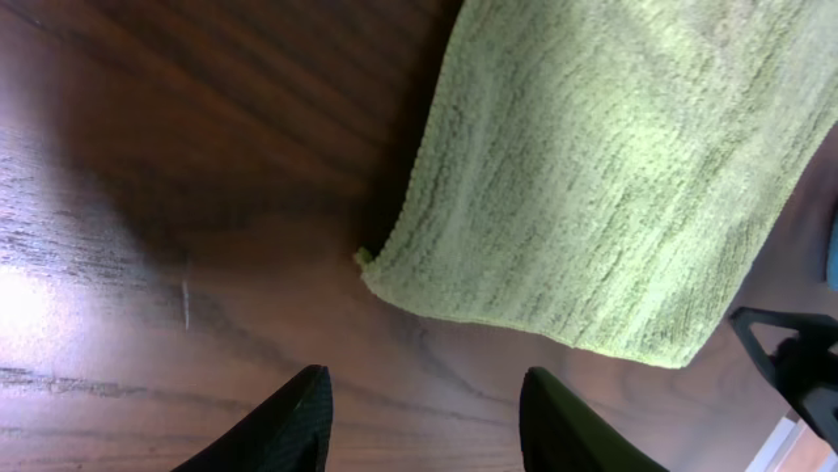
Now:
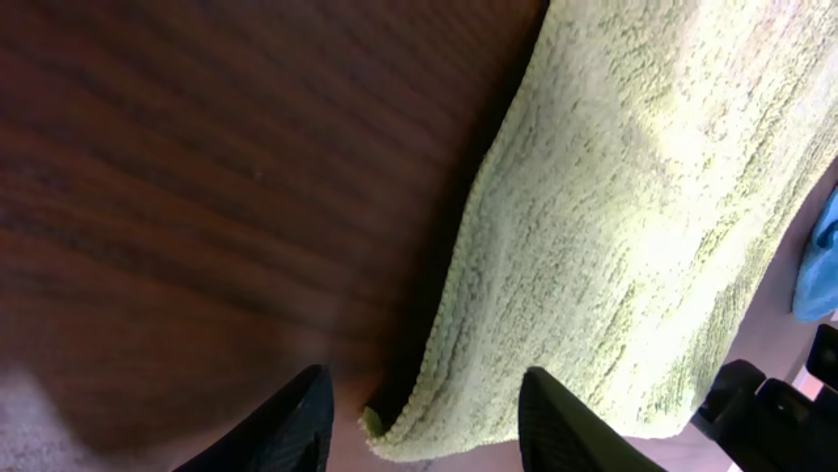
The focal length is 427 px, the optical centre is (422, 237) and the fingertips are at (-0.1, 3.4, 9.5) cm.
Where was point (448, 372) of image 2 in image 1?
[431, 200]
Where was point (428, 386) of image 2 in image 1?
[413, 214]
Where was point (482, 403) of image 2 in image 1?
[474, 273]
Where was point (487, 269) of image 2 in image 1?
[468, 110]
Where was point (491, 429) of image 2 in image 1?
[484, 306]
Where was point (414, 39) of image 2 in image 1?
out of view
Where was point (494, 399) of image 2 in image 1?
[486, 273]
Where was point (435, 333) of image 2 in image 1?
[418, 163]
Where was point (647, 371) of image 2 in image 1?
[651, 294]
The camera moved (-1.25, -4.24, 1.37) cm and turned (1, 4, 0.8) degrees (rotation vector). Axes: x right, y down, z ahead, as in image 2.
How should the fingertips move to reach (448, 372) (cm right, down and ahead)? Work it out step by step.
In image 1: (431, 200)
Lens distortion: small
Without the rotation = (431, 200) rotated by (-1, -4, -0.8) degrees = (401, 208)
Shift in y = 208 − 372 = -164 px
Pixels from centre = 208 − 237 = -29 px
Depth = (focal length × move down − pixels from centre × move ahead) ÷ shift = (427 × (-4.24) − (-29) × 1.37) ÷ (-164) = (-1810.48 − (-39.73)) ÷ (-164) = -1770.75 ÷ (-164) = 10.8 cm
Right of the camera = (x − centre x) × depth ÷ focal length = (448 − 422) × 10.8 ÷ 427 = 0.7 cm
Down from the camera = (y − centre y) × depth ÷ focal length = (372 − 237) × 10.8 ÷ 427 = 3.4 cm
Offset = (right, down, depth) − fingertips = (0.7, 3.4, 10.8) − (-0.1, 3.4, 9.5) = (0.8, 0.0, 1.3) cm
If I closed now, would that point be between the fingertips? maybe
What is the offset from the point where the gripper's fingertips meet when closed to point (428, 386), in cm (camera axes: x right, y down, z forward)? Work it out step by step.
In image 1: (413, 214)
Lens distortion: small
Without the rotation = (413, 214) rotated by (-1, -4, -0.8) degrees = (383, 222)
Shift in y = 222 − 386 = -164 px
Pixels from centre = 222 − 237 = -15 px
Depth = (focal length × move down − pixels from centre × move ahead) ÷ shift = (427 × (-4.24) − (-15) × 1.37) ÷ (-164) = (-1810.48 − (-20.55)) ÷ (-164) = -1789.93 ÷ (-164) = 10.9 cm
Right of the camera = (x − centre x) × depth ÷ focal length = (428 − 422) × 10.9 ÷ 427 = 0.2 cm
Down from the camera = (y − centre y) × depth ÷ focal length = (386 − 237) × 10.9 ÷ 427 = 3.8 cm
Offset = (right, down, depth) − fingertips = (0.2, 3.8, 10.9) − (-0.1, 3.4, 9.5) = (0.3, 0.4, 1.4) cm
If I closed now, would that point be between the fingertips? maybe
